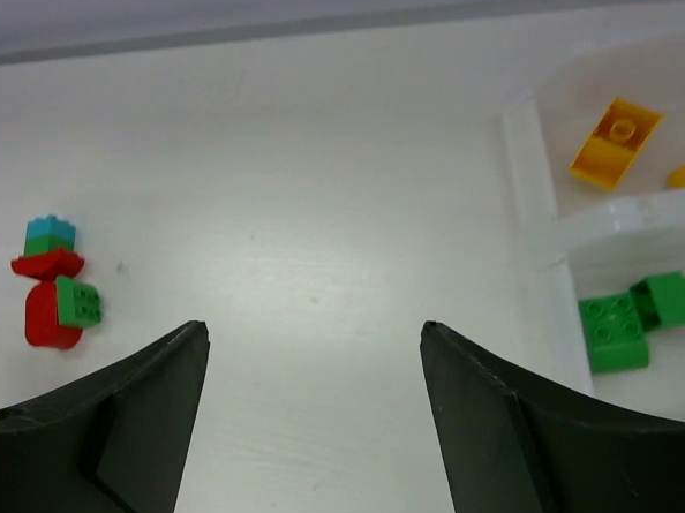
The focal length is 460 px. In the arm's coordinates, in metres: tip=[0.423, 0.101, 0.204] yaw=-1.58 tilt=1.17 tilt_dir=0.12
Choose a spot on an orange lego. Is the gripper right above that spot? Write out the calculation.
Orange lego: pixel (627, 125)
Where the gripper would land: (398, 373)
Offset right in the picture ≈ 0.164 m
Offset up in the picture ≈ 0.151 m
Picture right, in the arm's axes = (cos(yaw), sin(yaw)) = (cos(-1.58), sin(-1.58)) = (-0.009, -1.000)
Picture up, in the arm's axes = (-sin(yaw), cos(yaw)) = (1.000, -0.009)
Move = offset right · picture right + offset up · picture up = 0.164 · (-0.009, -1.000) + 0.151 · (1.000, -0.009) = (0.150, -0.165) m
Target = tip + move = (0.423, 0.101) + (0.150, -0.165) = (0.573, -0.064) m
Distance to move = √(0.150² + (-0.165)²) = 0.223 m
Lined up (within 0.02 m)? 0.223 ≥ 0.02, so no
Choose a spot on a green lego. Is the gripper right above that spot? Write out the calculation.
Green lego: pixel (611, 324)
Where the gripper would land: (398, 373)
Offset right in the picture ≈ 0.138 m
Offset up in the picture ≈ 0.024 m
Picture right, in the arm's axes = (cos(yaw), sin(yaw)) = (cos(-1.58), sin(-1.58)) = (-0.009, -1.000)
Picture up, in the arm's axes = (-sin(yaw), cos(yaw)) = (1.000, -0.009)
Move = offset right · picture right + offset up · picture up = 0.138 · (-0.009, -1.000) + 0.024 · (1.000, -0.009) = (0.023, -0.138) m
Target = tip + move = (0.423, 0.101) + (0.023, -0.138) = (0.446, -0.037) m
Distance to move = √(0.023² + (-0.138)²) = 0.140 m
Lined up (within 0.02 m)? 0.140 ≥ 0.02, so no
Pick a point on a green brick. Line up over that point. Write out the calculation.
Green brick: pixel (78, 301)
Where the gripper would land: (398, 373)
Offset right in the picture ≈ -0.284 m
Offset up in the picture ≈ 0.069 m
Picture right, in the arm's axes = (cos(yaw), sin(yaw)) = (cos(-1.58), sin(-1.58)) = (-0.009, -1.000)
Picture up, in the arm's axes = (-sin(yaw), cos(yaw)) = (1.000, -0.009)
Move = offset right · picture right + offset up · picture up = -0.284 · (-0.009, -1.000) + 0.069 · (1.000, -0.009) = (0.072, 0.283) m
Target = tip + move = (0.423, 0.101) + (0.072, 0.283) = (0.495, 0.384) m
Distance to move = √(0.072² + 0.283²) = 0.292 m
Lined up before moving (within 0.02 m)? 0.292 ≥ 0.02, so no
